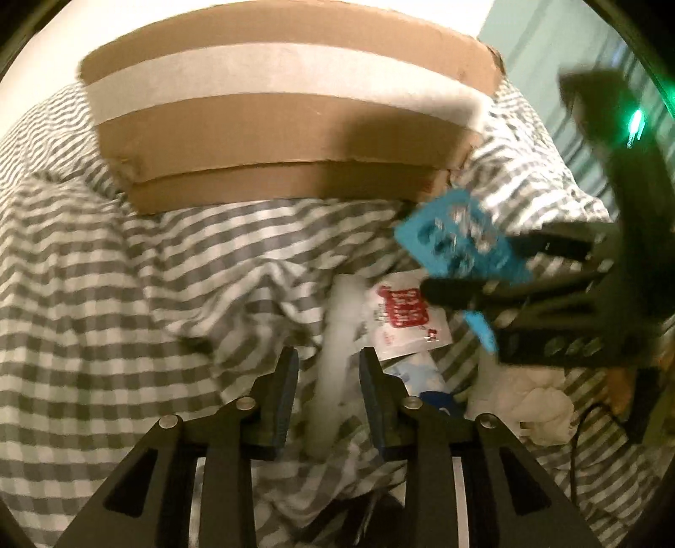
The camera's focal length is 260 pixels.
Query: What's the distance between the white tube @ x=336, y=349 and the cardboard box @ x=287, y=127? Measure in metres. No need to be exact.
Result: around 0.16 m
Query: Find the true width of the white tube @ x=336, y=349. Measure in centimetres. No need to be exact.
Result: around 2 cm
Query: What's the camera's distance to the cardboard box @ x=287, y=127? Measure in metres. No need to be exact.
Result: around 0.14 m
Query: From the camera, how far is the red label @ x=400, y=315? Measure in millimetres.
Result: around 200 mm
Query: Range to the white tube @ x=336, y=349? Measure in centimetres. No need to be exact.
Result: around 19 cm
